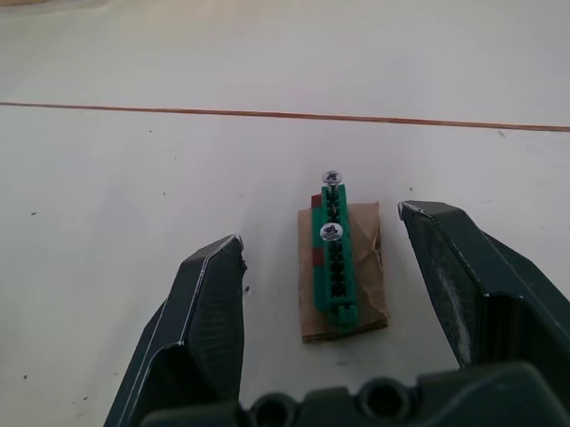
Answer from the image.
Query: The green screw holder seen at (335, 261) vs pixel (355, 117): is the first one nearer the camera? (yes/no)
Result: yes
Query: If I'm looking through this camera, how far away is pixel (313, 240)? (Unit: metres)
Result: around 0.112 metres
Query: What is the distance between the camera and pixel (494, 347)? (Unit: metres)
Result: around 0.064 metres
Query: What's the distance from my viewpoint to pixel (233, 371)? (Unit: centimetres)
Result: around 8.3 centimetres
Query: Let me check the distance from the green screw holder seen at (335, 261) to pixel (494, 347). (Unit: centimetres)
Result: around 4.2 centimetres
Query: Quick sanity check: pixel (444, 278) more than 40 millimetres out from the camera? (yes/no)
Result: yes
